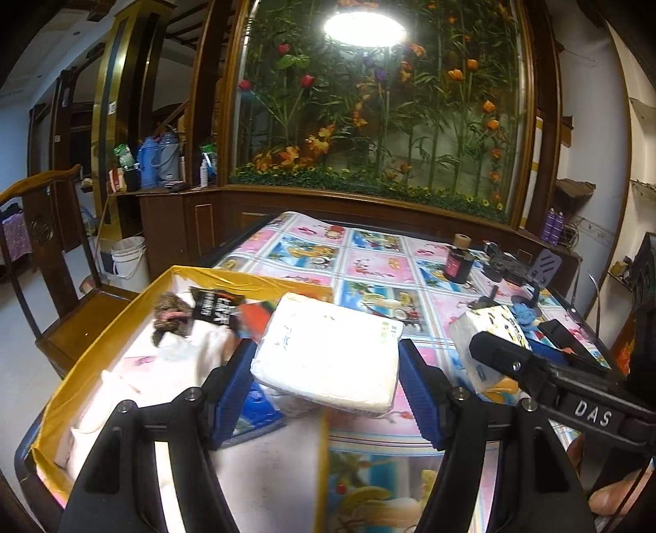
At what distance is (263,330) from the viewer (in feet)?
0.65

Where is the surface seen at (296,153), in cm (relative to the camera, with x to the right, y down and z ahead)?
(-17.1, -68.8, 129.9)

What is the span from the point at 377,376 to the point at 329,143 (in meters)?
1.39

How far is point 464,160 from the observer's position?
1229 mm

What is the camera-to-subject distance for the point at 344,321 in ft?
0.39

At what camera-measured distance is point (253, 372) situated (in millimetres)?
102

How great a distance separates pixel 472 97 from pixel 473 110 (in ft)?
0.28

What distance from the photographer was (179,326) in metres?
0.22

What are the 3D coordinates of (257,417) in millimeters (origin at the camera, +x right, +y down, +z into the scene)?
(-53, 109, 167)

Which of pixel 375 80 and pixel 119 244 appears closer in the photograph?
pixel 375 80

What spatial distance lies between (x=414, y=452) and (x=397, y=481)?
0.03 meters

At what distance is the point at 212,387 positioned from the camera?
0.260 feet

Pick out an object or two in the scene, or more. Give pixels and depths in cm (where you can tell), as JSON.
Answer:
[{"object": "black packet", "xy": [215, 308], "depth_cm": 25.0}, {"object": "plain white tissue pack", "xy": [328, 349], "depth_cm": 11.0}, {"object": "yellow box", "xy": [82, 365]}, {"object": "wooden chair", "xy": [53, 246]}]

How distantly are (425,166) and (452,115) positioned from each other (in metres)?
0.37

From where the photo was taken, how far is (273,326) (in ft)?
0.38

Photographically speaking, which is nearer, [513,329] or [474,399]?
[474,399]

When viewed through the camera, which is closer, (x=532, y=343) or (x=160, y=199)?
(x=532, y=343)

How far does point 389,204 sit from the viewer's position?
129.2 cm
